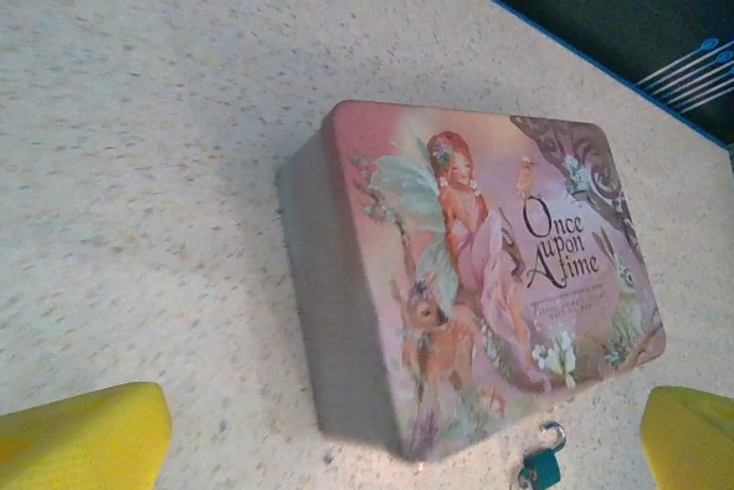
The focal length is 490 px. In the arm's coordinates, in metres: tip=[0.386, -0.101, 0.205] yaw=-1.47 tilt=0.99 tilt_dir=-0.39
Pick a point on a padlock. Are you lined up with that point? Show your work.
Padlock: at (539, 474)
Going straight down, the gripper lands at: (184, 407)
Offset right in the picture ≈ 0.247 m
Offset up in the picture ≈ -0.044 m
Picture right, in the arm's axes = (cos(yaw), sin(yaw)) = (cos(-1.47), sin(-1.47)) = (0.101, -0.995)
Picture up, in the arm's axes = (-sin(yaw), cos(yaw)) = (0.995, 0.101)
Move = offset right × picture right + offset up × picture up = 0.247 × (0.101, -0.995) + (-0.044) × (0.995, 0.101) = (-0.019, -0.250) m
Goal = tip + move = (0.386, -0.101) + (-0.019, -0.250) = (0.367, -0.351) m
Length of the move = √((-0.019)² + (-0.250)²) = 0.251 m
Lined up (within 0.02 m)? 0.251 ≥ 0.02, so no
